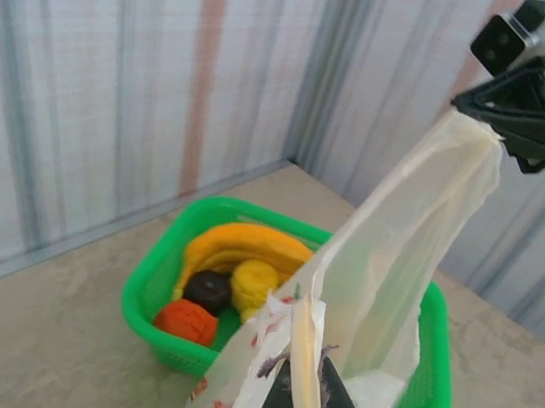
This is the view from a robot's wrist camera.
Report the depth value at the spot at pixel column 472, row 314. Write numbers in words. twenty-eight inches
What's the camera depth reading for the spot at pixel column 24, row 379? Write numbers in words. nineteen inches
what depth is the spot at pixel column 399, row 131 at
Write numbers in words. thirty-three inches
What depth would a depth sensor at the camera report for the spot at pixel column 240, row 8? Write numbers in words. twenty-seven inches
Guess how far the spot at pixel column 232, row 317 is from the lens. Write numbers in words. twenty-three inches
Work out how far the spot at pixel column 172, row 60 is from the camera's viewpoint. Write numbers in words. twenty-five inches
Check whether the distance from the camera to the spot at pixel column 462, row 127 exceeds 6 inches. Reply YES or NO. YES
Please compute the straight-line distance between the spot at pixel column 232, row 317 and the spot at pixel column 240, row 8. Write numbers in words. eighteen inches
